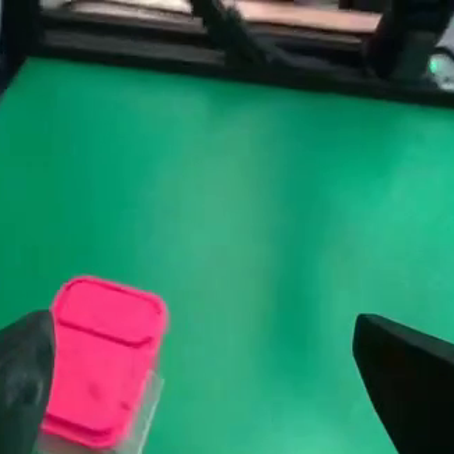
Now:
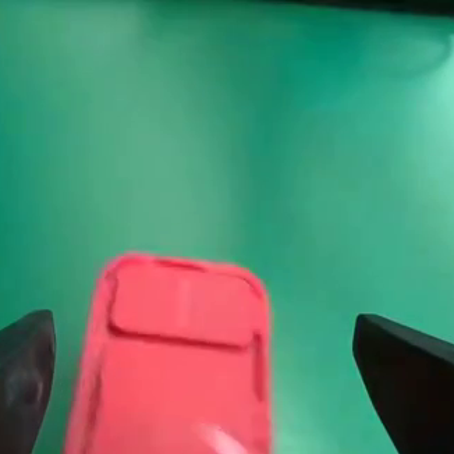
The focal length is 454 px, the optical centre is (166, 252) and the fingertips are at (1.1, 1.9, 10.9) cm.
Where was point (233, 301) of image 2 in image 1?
[139, 315]
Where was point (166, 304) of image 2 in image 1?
[96, 311]
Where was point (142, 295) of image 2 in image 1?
[83, 303]
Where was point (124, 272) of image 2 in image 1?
[76, 287]
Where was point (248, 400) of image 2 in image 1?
[129, 378]
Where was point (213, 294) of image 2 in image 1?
[126, 308]
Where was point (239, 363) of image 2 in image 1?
[131, 355]
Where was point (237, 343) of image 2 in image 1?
[132, 342]
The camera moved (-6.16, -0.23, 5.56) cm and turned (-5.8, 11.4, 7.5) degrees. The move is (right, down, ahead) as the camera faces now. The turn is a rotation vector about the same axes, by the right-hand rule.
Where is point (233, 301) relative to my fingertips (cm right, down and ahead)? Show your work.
Match in image 1: (139, 315)
Lens distortion: small
Corrected for the turn = (139, 315) rotated by (5.8, -11.4, -7.5) degrees = (53, 279)
Disparity in x = 53 − 233 = -180 px
Pixels from centre = 53 − 166 = -113 px
Depth = (focal length × move right − pixels from centre × move ahead) ÷ disparity = (454 × (-6.16) − (-113) × 5.56) ÷ (-180) = (-2796.64 − (-628.28)) ÷ (-180) = -2168.36 ÷ (-180) = 12.0 cm
Right of the camera = (x − centre x) × depth ÷ focal length = (233 − 166) × 12.0 ÷ 454 = 1.8 cm
Down from the camera = (y − centre y) × depth ÷ focal length = (301 − 252) × 12.0 ÷ 454 = 1.3 cm
Offset = (right, down, depth) − fingertips = (1.8, 1.3, 12.0) − (1.1, 1.9, 10.9) = (0.7, -0.6, 1.1) cm
If I closed now, would that point be between the fingertips? maybe
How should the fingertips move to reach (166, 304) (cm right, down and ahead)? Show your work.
Match in image 1: (96, 311)
Lens distortion: small
Corrected for the turn = (96, 311) rotated by (5.8, -11.4, -7.5) degrees = (6, 282)
Disparity in x = 6 − 166 = -160 px
Pixels from centre = 6 − 166 = -160 px
Depth = (focal length × move right − pixels from centre × move ahead) ÷ disparity = (454 × (-6.16) − (-160) × 5.56) ÷ (-160) = (-2796.64 − (-889.6)) ÷ (-160) = -1907.04 ÷ (-160) = 11.9 cm
Right of the camera = (x − centre x) × depth ÷ focal length = (166 − 166) × 11.9 ÷ 454 = 0.0 cm
Down from the camera = (y − centre y) × depth ÷ focal length = (304 − 252) × 11.9 ÷ 454 = 1.4 cm
Offset = (right, down, depth) − fingertips = (0.0, 1.4, 11.9) − (1.1, 1.9, 10.9) = (-1.1, -0.5, 1.0) cm
If I closed now, would that point be between the fingertips? maybe
